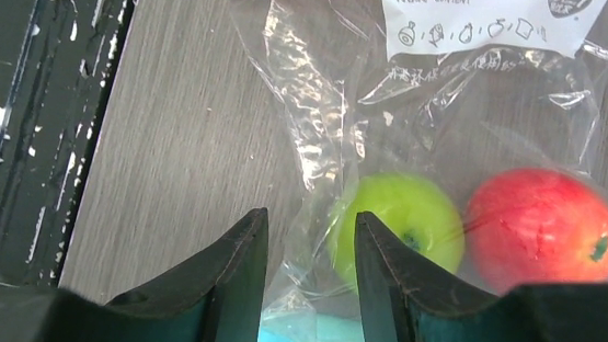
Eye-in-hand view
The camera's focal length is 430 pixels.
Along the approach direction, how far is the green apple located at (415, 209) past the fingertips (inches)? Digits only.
1.9

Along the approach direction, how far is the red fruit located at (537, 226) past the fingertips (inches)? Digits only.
1.4

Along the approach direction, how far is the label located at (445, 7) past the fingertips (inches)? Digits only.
5.4

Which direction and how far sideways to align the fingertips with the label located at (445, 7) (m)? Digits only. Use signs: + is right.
0.073

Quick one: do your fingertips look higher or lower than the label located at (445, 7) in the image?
lower

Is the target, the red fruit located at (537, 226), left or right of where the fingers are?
right

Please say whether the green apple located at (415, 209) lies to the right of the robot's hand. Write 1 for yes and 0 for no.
1

